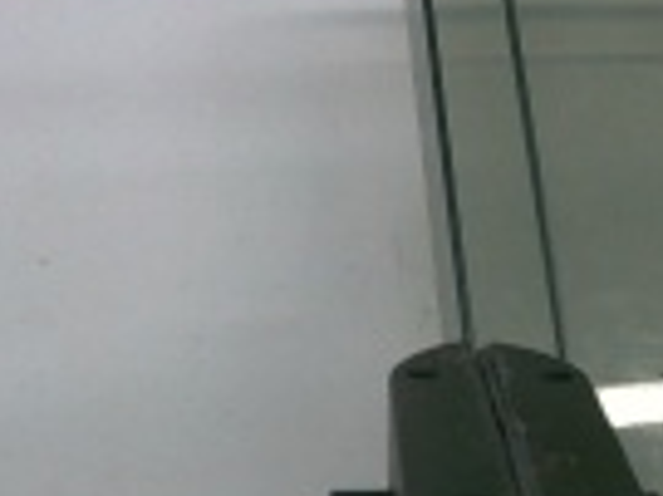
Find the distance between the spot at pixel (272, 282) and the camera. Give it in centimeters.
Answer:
16 centimeters
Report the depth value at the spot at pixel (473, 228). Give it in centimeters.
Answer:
16 centimeters
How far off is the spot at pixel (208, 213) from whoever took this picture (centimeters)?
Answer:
16 centimeters
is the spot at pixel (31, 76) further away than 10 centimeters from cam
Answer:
yes
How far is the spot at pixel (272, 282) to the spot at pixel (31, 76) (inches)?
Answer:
2 inches
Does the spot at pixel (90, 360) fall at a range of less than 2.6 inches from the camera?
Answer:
no
